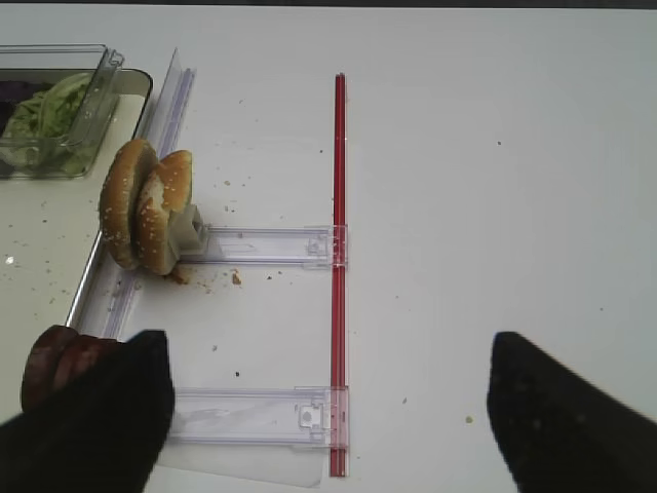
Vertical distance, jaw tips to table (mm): 222
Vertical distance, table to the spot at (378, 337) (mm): 0
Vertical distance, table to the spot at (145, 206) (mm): 78
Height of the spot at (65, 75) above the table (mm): 21
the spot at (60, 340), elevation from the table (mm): 67
